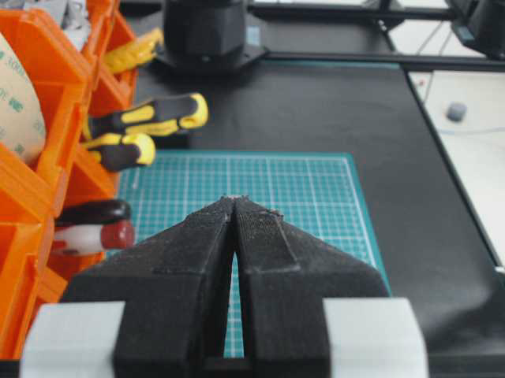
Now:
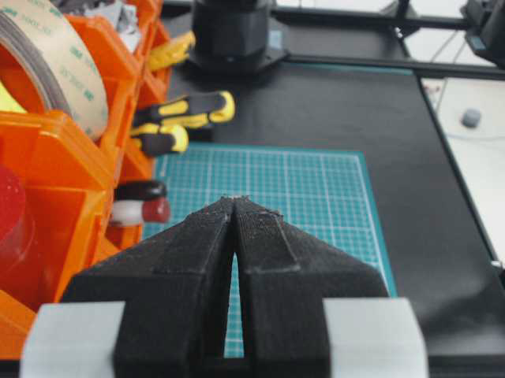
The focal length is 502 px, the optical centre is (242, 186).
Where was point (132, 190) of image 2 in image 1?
[88, 213]
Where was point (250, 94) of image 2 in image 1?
[228, 95]
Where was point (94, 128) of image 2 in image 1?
[27, 145]
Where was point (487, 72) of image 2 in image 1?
[476, 64]
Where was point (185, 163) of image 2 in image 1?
[159, 173]
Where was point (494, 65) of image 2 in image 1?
[483, 56]
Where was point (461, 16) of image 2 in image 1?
[447, 6]
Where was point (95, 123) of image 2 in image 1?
[28, 138]
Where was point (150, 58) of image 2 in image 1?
[111, 59]
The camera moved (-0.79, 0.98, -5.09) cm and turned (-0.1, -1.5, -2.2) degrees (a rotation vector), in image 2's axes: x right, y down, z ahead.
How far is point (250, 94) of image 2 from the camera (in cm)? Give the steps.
In image 1: (228, 95)
Lens distortion: small
Corrected for the turn = (228, 95) rotated by (0.1, 1.5, 2.2) degrees = (245, 94)
Disparity in x = 245 − 250 = -5 px, too small to triangulate
Depth by eye ≈ 75.2 cm
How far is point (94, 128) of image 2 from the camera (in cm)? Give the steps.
In image 1: (27, 145)
Lens distortion: small
Corrected for the turn = (27, 145) rotated by (0.1, 1.5, 2.2) degrees = (44, 137)
Disparity in x = 44 − 94 = -50 px
Pixels from centre = 44 − 242 = -198 px
Depth = (focal length × move right − pixels from centre × move ahead) / disparity = (502 × (-0.79) − (-198) × (-5.09)) / (-50) = (-396.58 − 1007.82) / (-50) = -1404.4 / (-50) = 28.1 cm
